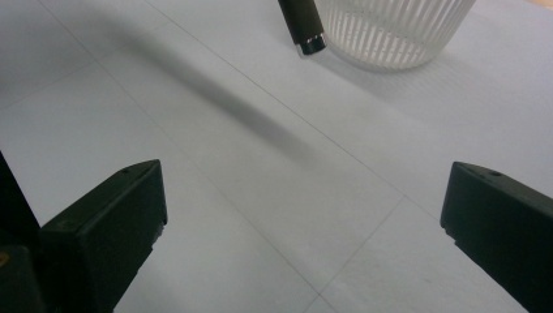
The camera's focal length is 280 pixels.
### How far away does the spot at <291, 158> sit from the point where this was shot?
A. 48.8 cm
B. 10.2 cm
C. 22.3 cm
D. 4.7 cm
C

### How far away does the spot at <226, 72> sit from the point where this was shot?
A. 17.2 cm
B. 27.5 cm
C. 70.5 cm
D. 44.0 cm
B

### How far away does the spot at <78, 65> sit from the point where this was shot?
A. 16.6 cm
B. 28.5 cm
B

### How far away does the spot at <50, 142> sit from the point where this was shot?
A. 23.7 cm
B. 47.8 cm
A

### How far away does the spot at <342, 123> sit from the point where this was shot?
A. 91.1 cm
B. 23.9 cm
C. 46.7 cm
B

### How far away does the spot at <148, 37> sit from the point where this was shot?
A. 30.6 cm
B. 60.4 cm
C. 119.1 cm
A

